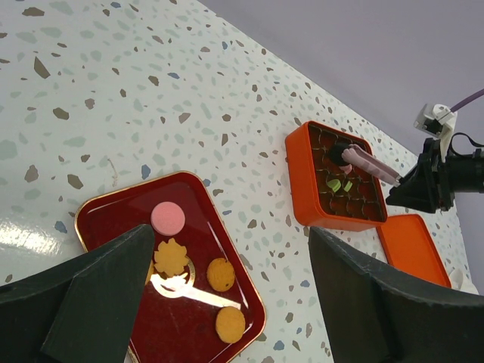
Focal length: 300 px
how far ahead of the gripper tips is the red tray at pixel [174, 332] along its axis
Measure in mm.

17

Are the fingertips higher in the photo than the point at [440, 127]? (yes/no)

No

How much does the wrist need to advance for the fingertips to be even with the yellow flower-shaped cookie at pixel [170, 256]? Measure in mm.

92

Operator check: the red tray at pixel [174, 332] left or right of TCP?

left

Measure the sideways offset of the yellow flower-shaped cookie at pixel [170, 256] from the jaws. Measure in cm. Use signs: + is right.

-8.4

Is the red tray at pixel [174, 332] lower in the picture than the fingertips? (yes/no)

Yes

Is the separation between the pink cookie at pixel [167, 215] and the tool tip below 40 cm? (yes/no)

Yes

